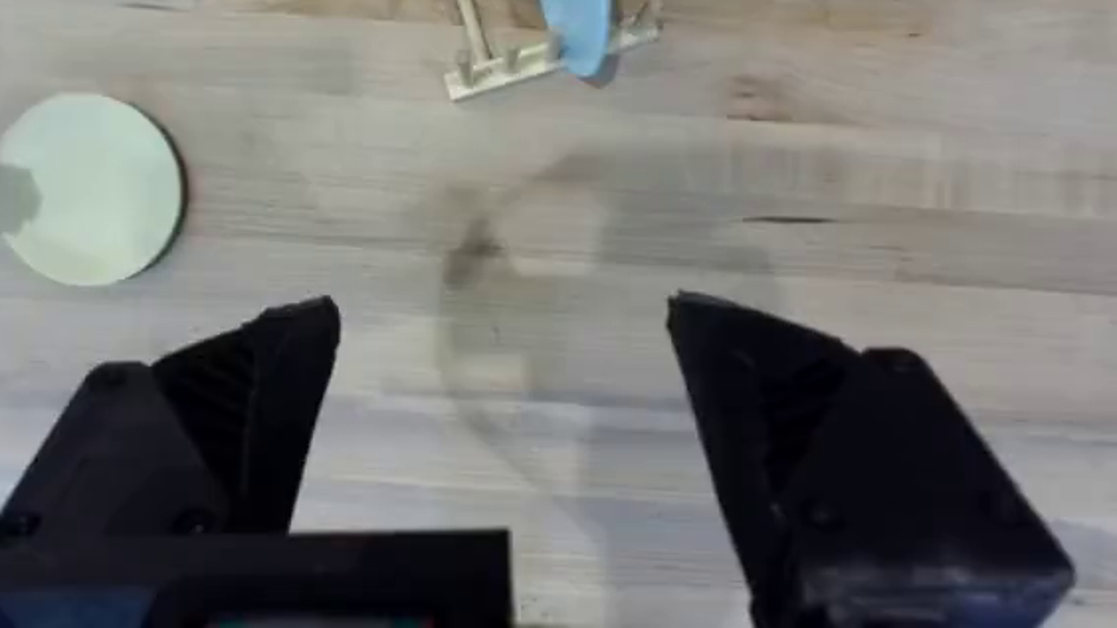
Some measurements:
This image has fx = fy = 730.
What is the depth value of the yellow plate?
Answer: 440 mm
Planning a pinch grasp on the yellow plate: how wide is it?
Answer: 117 mm
